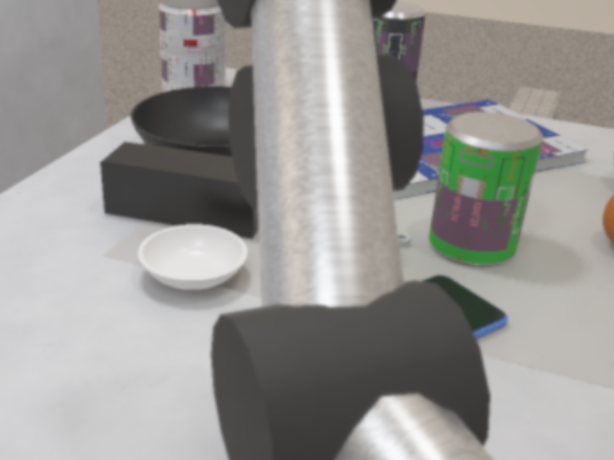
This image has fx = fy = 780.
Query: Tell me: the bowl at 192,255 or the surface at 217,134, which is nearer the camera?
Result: bowl at 192,255
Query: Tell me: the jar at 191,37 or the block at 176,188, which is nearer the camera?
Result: block
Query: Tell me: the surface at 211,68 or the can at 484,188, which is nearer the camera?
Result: can at 484,188
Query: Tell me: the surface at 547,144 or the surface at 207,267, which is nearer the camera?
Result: surface at 207,267
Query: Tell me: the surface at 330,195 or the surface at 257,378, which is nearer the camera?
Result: surface at 257,378
